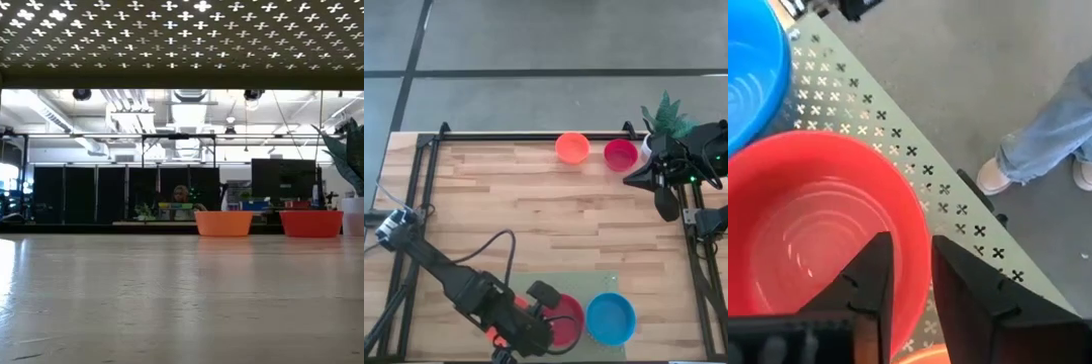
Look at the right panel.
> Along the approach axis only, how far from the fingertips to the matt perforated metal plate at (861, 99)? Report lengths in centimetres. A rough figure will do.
About 14 centimetres
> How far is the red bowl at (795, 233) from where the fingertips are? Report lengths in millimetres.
About 107 millimetres
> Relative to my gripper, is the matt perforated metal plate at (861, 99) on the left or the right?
Left
